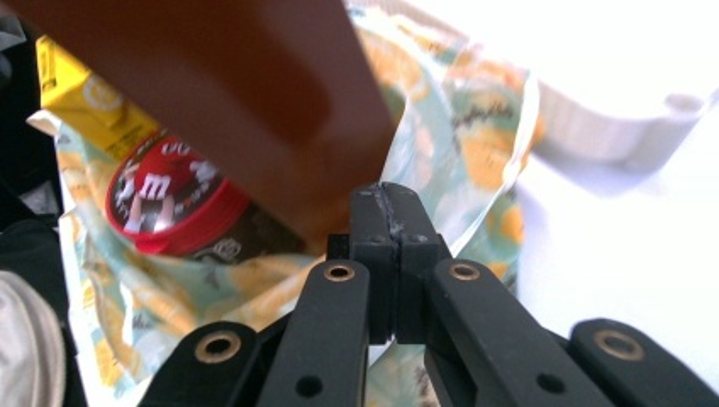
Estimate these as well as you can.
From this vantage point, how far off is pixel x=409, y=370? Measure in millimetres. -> 146 millimetres
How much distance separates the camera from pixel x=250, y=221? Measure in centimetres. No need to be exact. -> 16 centimetres
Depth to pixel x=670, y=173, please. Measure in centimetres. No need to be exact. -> 17 centimetres
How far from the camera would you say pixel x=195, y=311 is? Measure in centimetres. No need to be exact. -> 16 centimetres
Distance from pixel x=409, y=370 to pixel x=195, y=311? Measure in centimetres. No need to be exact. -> 9 centimetres
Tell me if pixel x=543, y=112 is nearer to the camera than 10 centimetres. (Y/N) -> N
